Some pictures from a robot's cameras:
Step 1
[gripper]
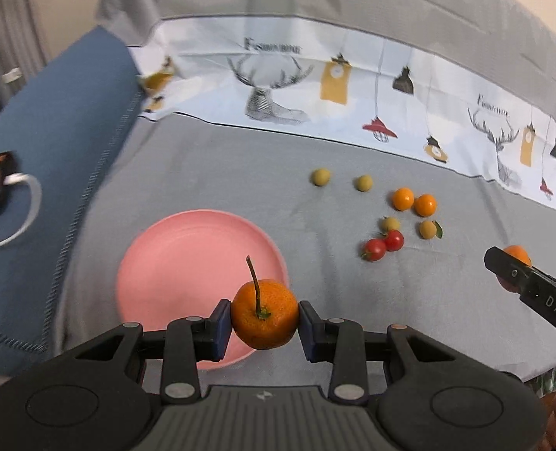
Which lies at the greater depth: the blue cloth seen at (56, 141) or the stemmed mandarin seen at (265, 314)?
the blue cloth
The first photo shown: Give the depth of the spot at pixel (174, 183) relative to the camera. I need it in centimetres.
41.4 centimeters
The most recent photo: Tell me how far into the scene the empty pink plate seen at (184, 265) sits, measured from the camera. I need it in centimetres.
34.2 centimeters
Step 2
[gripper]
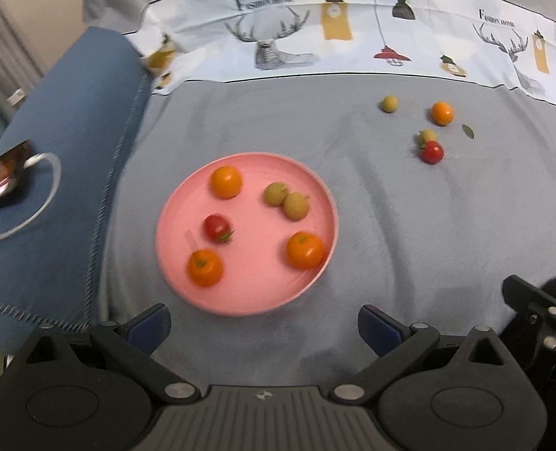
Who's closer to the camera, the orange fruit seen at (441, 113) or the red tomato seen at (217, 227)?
the red tomato
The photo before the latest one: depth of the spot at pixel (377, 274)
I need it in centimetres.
38.0 centimeters
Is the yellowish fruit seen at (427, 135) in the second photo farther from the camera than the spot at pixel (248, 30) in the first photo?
no
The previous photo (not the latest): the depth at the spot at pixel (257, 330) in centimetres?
12.1 centimeters
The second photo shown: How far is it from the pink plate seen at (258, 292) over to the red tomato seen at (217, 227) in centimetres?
8.2 centimeters
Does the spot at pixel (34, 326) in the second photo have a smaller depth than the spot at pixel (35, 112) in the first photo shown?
yes
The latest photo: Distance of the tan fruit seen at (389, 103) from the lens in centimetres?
40.1 centimeters
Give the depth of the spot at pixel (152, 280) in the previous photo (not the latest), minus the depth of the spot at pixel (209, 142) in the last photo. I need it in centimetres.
-8.6 centimeters
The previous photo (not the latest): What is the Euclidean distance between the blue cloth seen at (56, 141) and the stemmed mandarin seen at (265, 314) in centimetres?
34.9 centimeters
